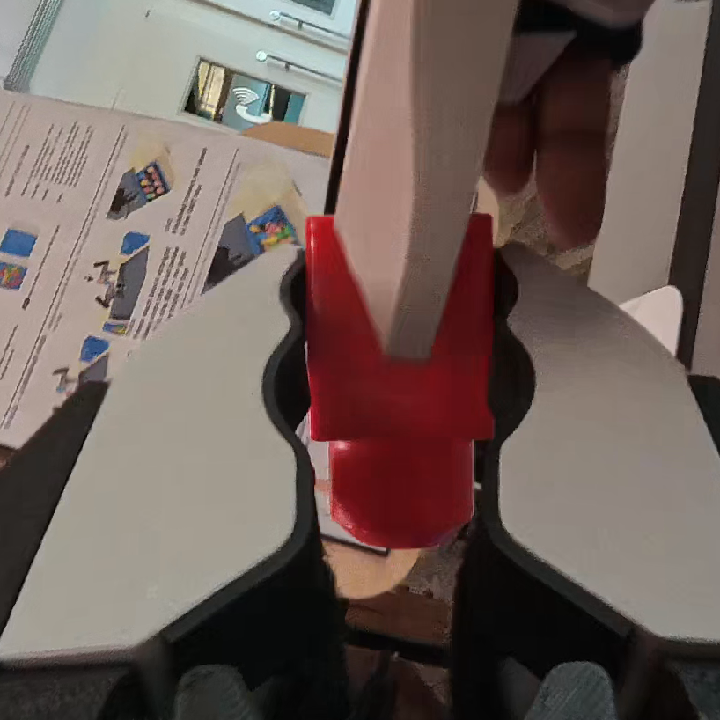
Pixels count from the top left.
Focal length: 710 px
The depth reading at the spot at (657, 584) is 6.8 centimetres.
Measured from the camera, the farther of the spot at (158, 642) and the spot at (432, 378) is the spot at (432, 378).
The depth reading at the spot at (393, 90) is 8.3 centimetres.
